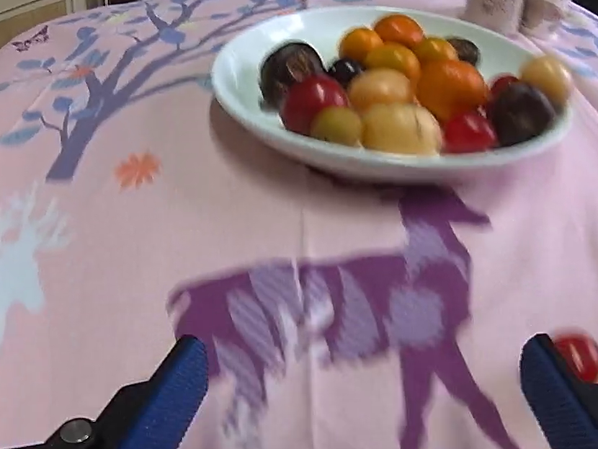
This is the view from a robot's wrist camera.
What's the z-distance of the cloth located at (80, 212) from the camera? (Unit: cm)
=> 21.9
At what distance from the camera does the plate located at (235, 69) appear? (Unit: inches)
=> 11.6
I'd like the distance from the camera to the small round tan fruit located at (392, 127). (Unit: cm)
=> 21.9
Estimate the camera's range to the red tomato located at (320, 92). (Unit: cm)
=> 24.0
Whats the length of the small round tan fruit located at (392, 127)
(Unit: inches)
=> 1.6
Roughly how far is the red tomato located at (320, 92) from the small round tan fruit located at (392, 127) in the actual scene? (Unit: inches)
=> 2.0
